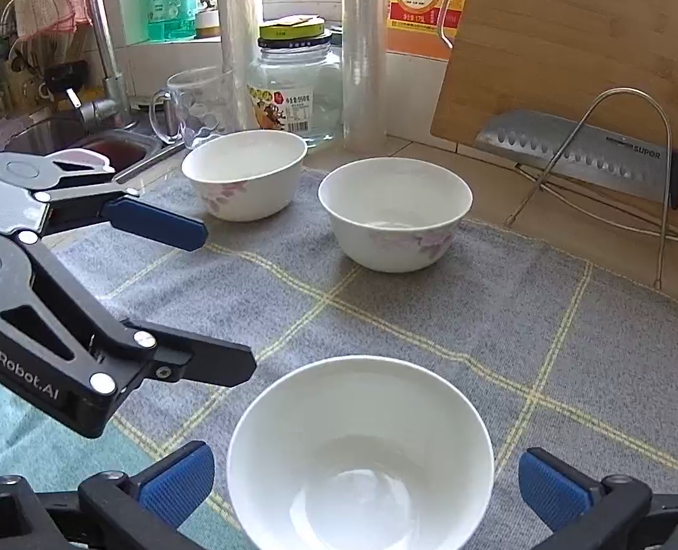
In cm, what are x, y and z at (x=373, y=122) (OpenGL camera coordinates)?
(3.6, 17.3, -51.6)

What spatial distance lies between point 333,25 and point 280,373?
569 millimetres

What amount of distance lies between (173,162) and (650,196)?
0.509m

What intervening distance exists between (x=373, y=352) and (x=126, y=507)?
0.230 metres

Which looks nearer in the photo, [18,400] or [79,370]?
[79,370]

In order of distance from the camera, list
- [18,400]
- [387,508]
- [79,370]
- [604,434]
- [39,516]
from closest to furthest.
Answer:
[39,516] → [79,370] → [387,508] → [604,434] → [18,400]

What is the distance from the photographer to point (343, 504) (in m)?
0.206

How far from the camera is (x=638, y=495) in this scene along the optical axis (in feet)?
0.232

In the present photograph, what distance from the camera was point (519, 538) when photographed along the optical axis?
191 millimetres

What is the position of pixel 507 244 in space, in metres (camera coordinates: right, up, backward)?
(0.140, 0.028, -0.379)

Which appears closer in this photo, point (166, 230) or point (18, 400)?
point (166, 230)

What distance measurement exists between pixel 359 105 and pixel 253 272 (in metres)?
0.257

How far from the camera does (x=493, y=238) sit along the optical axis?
0.385 meters

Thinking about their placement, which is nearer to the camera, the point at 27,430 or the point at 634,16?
the point at 27,430

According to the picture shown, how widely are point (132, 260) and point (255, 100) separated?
0.787ft

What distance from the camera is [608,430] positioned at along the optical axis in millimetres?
236

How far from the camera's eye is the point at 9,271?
128mm

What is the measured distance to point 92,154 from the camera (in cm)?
60.0

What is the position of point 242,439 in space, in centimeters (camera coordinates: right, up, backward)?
(-4.2, -6.9, -19.1)

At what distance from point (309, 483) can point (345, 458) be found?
0.022m

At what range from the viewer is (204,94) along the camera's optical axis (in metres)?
0.499

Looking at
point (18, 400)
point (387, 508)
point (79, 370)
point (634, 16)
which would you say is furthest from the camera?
point (634, 16)

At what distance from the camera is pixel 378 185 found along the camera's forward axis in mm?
388
